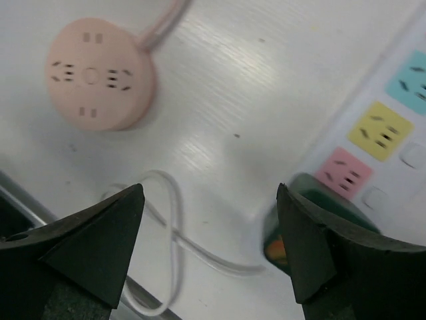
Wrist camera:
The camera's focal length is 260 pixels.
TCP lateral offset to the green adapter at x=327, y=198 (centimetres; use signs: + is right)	+8
